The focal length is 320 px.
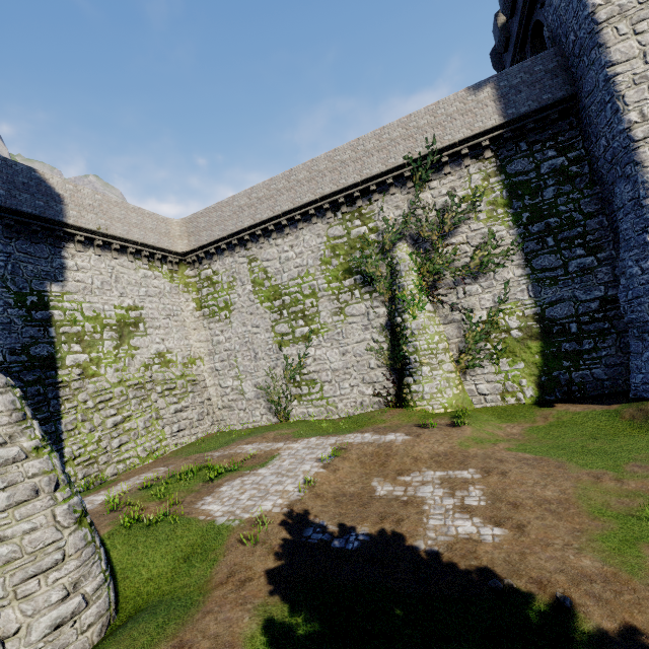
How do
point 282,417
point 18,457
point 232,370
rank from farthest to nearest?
point 232,370 > point 282,417 > point 18,457

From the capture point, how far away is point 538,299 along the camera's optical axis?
15.9 meters

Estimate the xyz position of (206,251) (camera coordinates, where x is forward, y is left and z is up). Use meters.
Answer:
(23.50, 8.56, 5.25)

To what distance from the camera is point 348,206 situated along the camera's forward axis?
64.5ft

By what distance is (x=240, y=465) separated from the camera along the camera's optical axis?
14305mm

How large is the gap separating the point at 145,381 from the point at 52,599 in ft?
47.6

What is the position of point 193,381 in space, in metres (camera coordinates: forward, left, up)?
(22.39, 9.06, -3.95)

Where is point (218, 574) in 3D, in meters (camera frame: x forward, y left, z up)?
(7.28, 2.38, -5.61)

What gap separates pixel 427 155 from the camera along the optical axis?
57.3 ft

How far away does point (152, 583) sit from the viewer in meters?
7.70

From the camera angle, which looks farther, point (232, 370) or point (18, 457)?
point (232, 370)

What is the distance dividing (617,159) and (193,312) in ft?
81.5

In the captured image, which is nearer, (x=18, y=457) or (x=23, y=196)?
(x=18, y=457)

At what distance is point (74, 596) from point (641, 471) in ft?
46.0

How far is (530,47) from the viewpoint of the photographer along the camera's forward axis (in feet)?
61.1

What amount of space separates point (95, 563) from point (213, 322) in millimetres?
17850

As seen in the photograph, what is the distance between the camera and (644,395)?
12617 mm

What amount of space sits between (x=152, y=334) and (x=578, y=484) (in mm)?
21807

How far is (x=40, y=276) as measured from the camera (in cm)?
1568

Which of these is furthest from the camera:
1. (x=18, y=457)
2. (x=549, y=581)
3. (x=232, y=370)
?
(x=232, y=370)

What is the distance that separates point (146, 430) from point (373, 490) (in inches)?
540

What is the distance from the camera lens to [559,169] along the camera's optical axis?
51.3 feet

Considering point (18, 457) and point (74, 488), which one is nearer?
point (18, 457)
